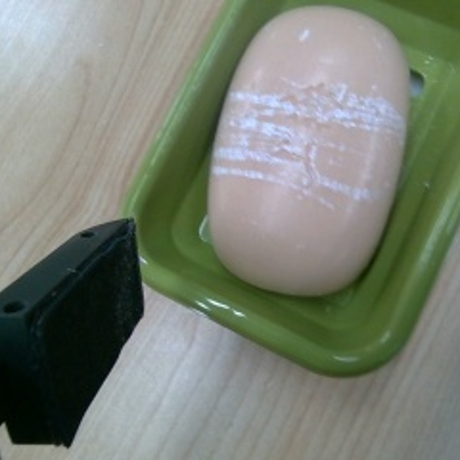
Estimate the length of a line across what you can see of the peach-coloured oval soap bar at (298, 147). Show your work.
Actual span: about 5.6 cm
Opposite edges: (217, 130), (397, 168)
Span in the image = sqrt((397 - 217)^2 + (168 - 130)^2) = 184 px
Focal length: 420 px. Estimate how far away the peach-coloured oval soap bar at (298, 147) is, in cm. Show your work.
Depth = focal length * actual span / span in the image = 420 * 5.6 / 184 = 12.8 cm
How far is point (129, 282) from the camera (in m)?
0.089
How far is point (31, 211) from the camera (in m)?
0.167
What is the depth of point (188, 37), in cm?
17.0
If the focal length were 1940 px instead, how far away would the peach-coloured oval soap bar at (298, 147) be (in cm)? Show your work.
Depth = focal length * actual span / span in the image = 1940 * 5.6 / 184 = 59.0 cm
